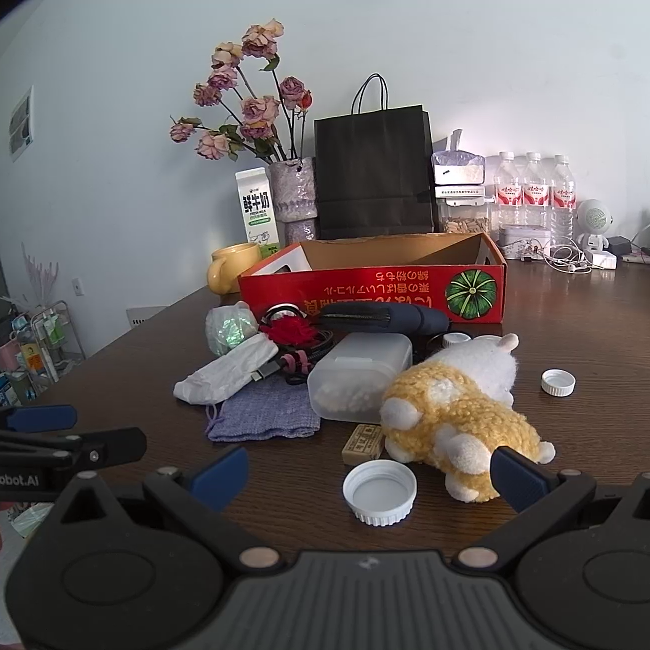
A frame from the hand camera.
(1) Quick check: width of the white lid located at 379,490 in centimetres? Number only.
Solution: 4.2
(2) Now find how far the yellow mug located at 232,260 is from the white lid located at 379,490. Report lengths in centimetres. Number only.
Solution: 54.5
